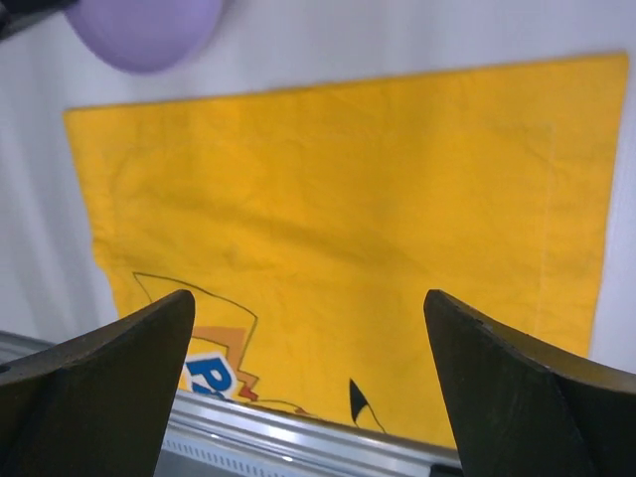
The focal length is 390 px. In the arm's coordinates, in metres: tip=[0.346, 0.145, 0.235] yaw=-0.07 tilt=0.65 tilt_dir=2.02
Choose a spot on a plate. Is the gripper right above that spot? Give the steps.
Plate: at (149, 29)
Going straight down, the gripper lands at: (398, 192)
Offset right in the image ≈ -0.250 m
Offset up in the image ≈ 0.144 m
Image right, in the arm's axes = (cos(yaw), sin(yaw)) = (cos(-0.07), sin(-0.07)) = (0.998, -0.070)
Image up, in the arm's axes = (-sin(yaw), cos(yaw)) = (0.070, 0.998)
Move = offset right · image right + offset up · image up = -0.250 · (0.998, -0.070) + 0.144 · (0.070, 0.998) = (-0.239, 0.161) m
Target = tip + move = (0.346, 0.145) + (-0.239, 0.161) = (0.107, 0.306) m
Distance to move = √((-0.239)² + 0.161²) = 0.288 m
Lined up (within 0.02 m)? 0.288 ≥ 0.02, so no
